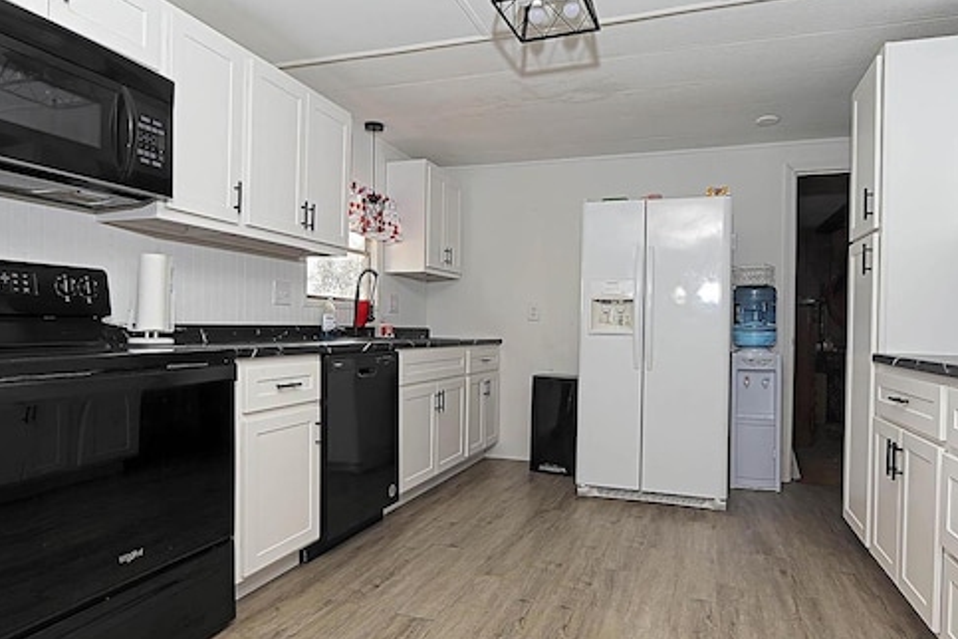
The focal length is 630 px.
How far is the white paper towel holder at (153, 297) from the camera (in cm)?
242.2
